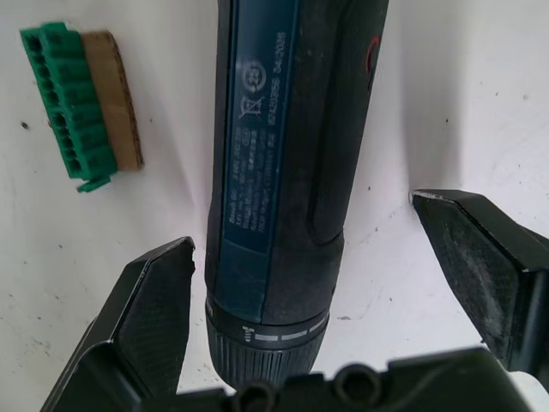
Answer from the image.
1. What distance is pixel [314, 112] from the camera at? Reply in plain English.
Relative to the camera, pixel [314, 112] sits at a depth of 2.8 inches.
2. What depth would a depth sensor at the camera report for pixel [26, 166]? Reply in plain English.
Pixel [26, 166] sits 4.4 inches from the camera.
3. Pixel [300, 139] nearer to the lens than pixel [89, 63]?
Yes.
